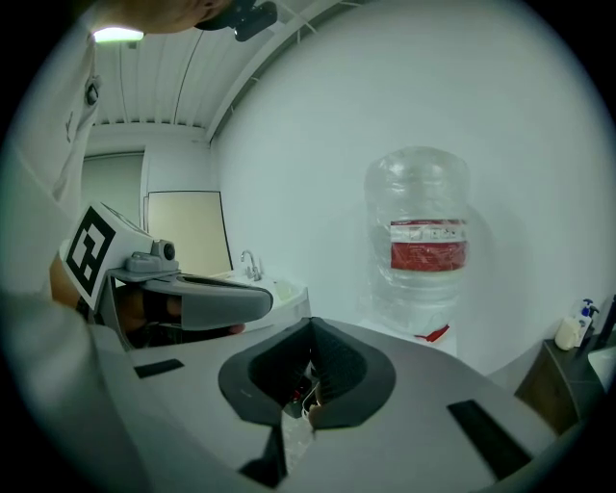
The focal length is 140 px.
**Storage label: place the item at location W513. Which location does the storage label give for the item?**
W513

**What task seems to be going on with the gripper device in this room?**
Recording a hand-held gripper demonstration

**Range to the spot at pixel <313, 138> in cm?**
62.8

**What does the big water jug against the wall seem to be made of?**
It seems to be made of clear plastic.

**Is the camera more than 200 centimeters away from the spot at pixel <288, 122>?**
no

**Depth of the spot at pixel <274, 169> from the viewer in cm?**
84.9

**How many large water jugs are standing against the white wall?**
There is one large water jug.

